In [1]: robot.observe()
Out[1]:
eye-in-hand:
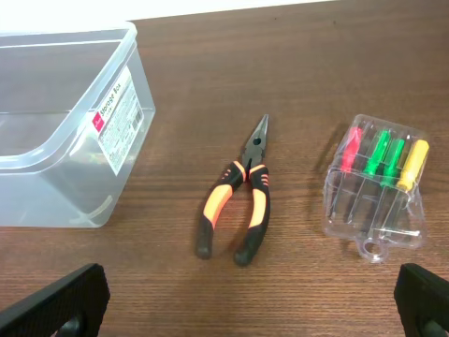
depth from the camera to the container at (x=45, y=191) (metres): 0.22
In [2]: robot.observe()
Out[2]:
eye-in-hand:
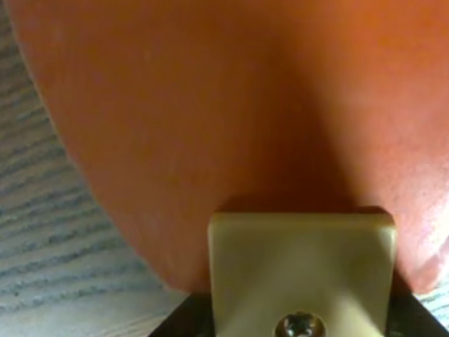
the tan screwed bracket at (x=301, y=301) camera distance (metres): 0.07
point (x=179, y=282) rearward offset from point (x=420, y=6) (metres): 0.03
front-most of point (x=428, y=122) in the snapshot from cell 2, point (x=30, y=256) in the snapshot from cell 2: point (x=428, y=122) in the snapshot from cell 2
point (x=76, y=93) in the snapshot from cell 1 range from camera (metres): 0.38
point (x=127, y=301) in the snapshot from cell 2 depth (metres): 0.10
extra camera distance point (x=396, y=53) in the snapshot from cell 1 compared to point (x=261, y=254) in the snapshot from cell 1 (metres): 0.15
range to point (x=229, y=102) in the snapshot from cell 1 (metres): 0.36
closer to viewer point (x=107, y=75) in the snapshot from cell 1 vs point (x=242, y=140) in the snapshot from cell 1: point (x=107, y=75) in the snapshot from cell 1
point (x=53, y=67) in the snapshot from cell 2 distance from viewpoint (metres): 0.08
